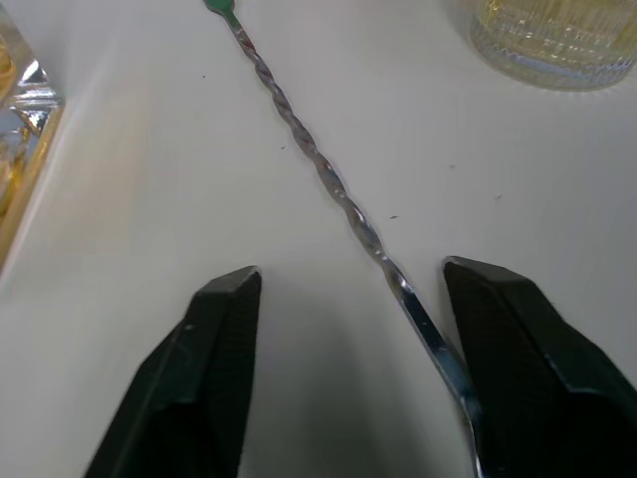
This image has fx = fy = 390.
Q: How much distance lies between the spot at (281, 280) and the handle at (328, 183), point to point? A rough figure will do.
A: 3 centimetres
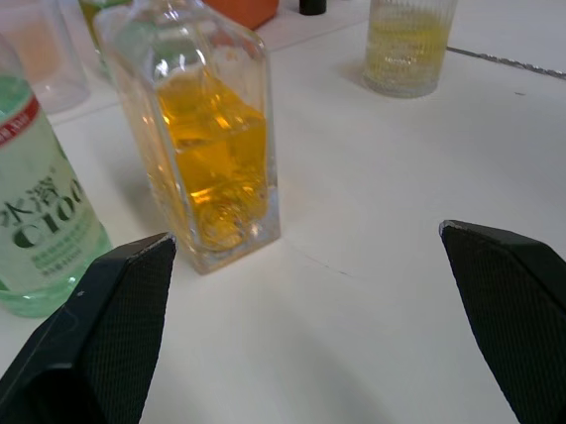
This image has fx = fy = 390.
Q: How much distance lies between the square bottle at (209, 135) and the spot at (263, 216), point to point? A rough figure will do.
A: 6 centimetres
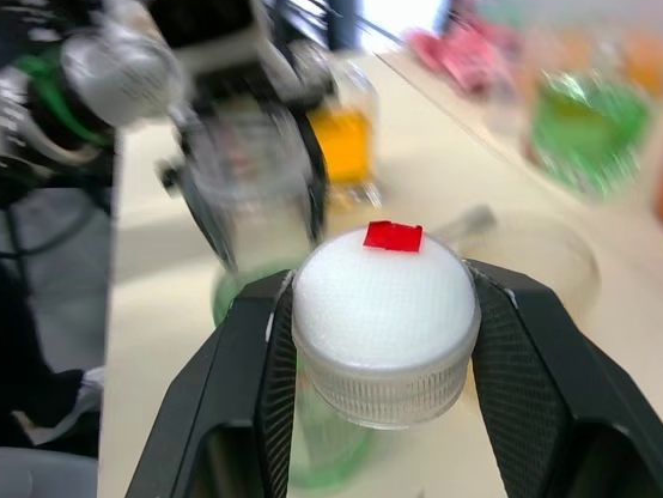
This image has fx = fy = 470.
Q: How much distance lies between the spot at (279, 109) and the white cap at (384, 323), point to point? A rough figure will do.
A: 15 centimetres
